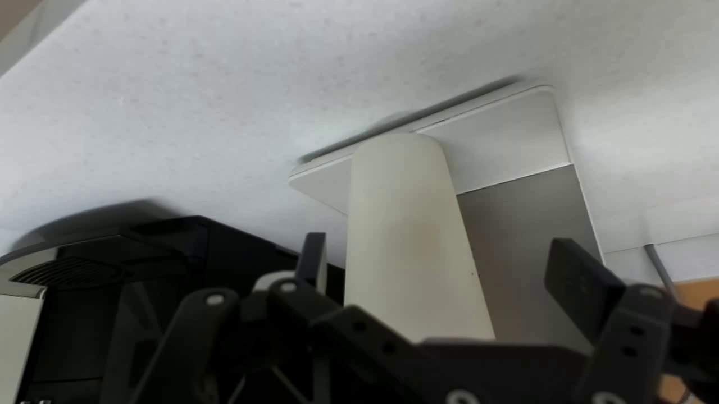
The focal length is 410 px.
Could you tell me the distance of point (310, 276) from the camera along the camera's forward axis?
4.95 inches

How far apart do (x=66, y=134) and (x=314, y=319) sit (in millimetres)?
257

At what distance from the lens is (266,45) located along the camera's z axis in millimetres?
206

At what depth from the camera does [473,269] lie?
220 millimetres

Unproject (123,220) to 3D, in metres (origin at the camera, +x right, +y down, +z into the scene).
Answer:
(-0.228, 0.016, 0.394)

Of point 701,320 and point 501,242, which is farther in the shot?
point 501,242

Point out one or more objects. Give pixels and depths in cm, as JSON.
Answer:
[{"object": "cup", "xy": [406, 235], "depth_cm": 21.2}]

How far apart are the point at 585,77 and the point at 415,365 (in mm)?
226

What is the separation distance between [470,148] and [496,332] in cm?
12.5

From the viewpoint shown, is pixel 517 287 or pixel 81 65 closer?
pixel 81 65

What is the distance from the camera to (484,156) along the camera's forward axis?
0.891 feet

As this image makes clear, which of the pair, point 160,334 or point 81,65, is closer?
point 81,65

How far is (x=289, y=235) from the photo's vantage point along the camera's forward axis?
44.7 centimetres

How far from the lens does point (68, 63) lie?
211 mm

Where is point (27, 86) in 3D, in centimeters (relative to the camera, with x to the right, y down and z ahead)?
(-18.2, -6.4, 22.5)

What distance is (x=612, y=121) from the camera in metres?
0.28

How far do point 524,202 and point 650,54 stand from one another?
0.376ft

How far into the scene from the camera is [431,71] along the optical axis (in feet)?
0.75
